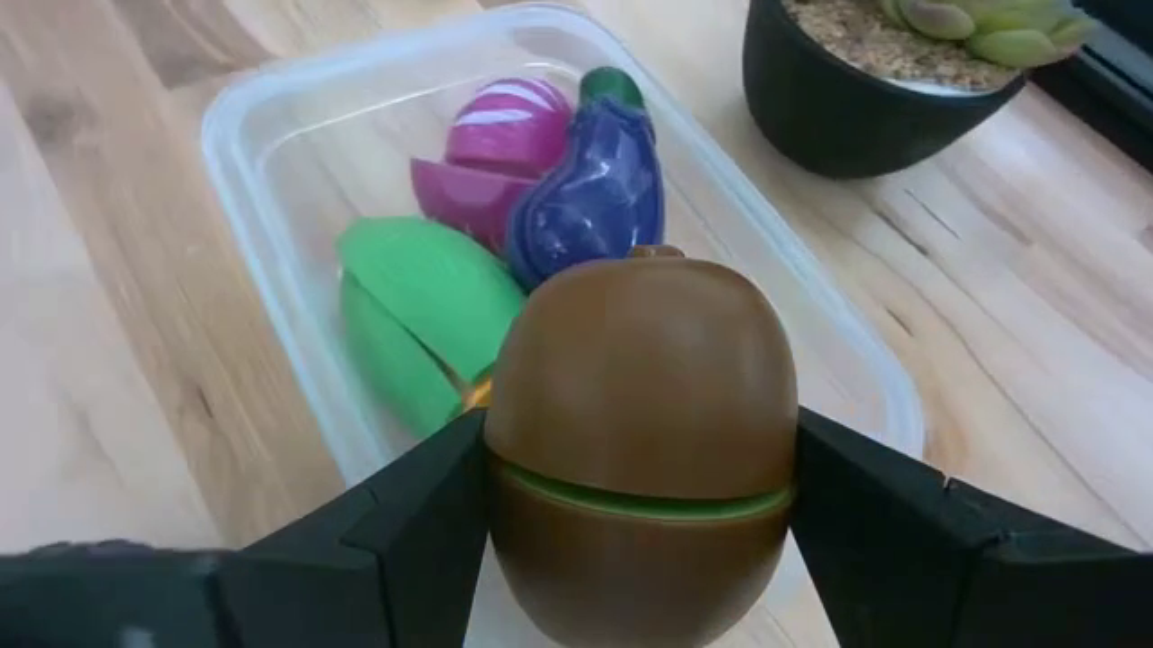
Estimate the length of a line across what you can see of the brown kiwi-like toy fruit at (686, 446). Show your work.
Physical span ≈ 4.6 cm
Edge pixels: (487, 446), (795, 446)
Span in pixels = 795 - 487 = 308 px
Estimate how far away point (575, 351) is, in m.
0.080
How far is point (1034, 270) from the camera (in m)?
0.240
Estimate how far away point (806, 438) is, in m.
0.091
